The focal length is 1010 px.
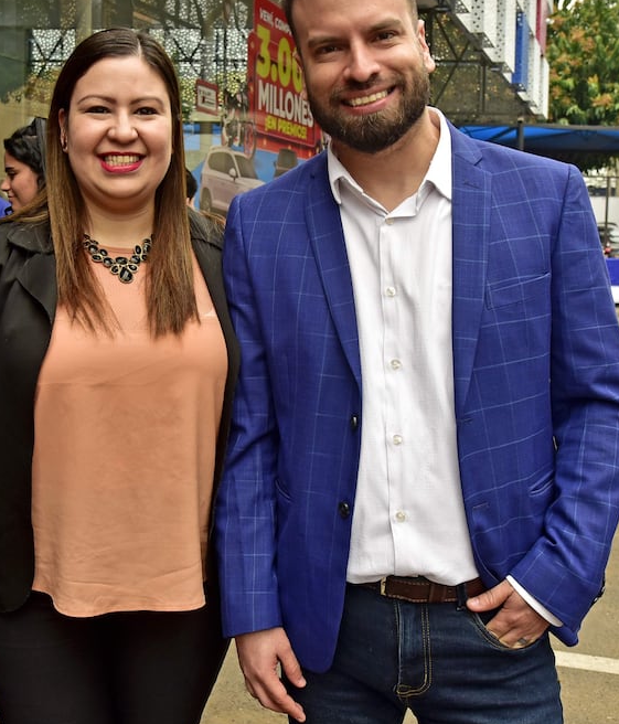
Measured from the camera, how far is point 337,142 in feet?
6.34

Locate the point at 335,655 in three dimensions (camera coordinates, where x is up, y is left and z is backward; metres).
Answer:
(-0.56, -0.05, -1.96)

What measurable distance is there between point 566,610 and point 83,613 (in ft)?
2.97

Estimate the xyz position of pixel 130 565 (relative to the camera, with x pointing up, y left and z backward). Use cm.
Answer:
(-40, 35, -199)

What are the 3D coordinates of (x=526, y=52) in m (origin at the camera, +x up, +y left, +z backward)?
(6.58, -4.62, -21.45)

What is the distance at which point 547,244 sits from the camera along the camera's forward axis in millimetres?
1854

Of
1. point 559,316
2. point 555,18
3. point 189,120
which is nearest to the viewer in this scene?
point 559,316

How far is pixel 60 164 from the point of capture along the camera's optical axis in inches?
79.7

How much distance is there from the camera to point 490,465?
72.1 inches

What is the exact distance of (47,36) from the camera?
6793mm

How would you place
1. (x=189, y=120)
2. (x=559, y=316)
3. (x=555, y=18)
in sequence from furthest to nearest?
(x=555, y=18)
(x=189, y=120)
(x=559, y=316)

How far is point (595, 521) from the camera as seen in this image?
1.81m

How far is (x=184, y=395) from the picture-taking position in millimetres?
1970

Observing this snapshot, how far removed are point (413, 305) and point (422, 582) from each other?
0.51 m

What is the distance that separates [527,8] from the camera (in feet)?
69.0

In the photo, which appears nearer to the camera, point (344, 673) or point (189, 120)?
point (344, 673)

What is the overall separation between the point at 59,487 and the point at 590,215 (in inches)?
44.7

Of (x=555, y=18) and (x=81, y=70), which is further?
(x=555, y=18)

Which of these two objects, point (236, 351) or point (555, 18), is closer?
point (236, 351)

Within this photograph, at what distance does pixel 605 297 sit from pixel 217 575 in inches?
37.3

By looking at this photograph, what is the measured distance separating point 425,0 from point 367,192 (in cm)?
1127

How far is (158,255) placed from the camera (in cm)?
205

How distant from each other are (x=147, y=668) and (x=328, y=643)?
1.33 ft
